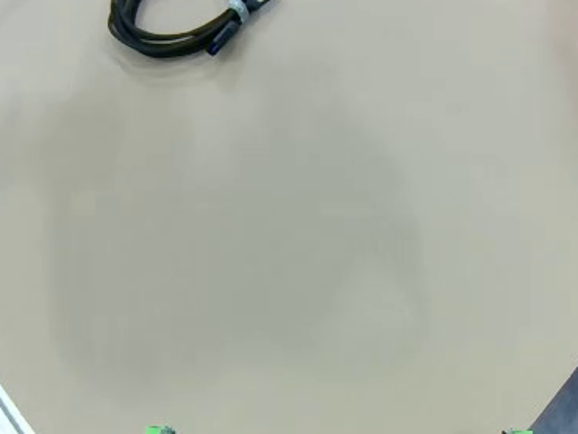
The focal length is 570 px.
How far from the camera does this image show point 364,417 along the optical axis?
33.6cm

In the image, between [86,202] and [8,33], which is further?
[8,33]

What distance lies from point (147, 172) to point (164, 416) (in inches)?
7.13

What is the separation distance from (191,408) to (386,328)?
0.453 ft

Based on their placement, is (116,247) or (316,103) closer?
(116,247)

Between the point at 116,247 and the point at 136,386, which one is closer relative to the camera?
the point at 136,386

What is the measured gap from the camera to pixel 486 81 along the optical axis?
425 mm

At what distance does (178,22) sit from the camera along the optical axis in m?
0.48

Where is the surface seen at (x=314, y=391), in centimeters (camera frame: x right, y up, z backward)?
(1.6, -11.0, -34.6)

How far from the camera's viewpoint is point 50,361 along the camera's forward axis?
0.37m

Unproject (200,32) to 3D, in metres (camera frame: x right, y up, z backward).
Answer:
(-0.074, 0.155, -0.452)

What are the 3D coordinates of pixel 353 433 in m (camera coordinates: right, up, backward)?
(0.040, -0.135, -0.333)

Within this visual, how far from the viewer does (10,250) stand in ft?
1.34

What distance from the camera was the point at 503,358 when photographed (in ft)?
1.12

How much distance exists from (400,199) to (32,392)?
29.9cm

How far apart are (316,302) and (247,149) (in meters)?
0.13

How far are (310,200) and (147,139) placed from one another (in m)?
0.14

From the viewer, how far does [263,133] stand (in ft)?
1.39

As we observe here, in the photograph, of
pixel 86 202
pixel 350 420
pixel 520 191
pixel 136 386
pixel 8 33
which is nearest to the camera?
pixel 350 420

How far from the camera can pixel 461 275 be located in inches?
14.40

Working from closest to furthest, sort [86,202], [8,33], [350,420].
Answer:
[350,420], [86,202], [8,33]

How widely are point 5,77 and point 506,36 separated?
45.5 cm

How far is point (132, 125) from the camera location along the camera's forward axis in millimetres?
440
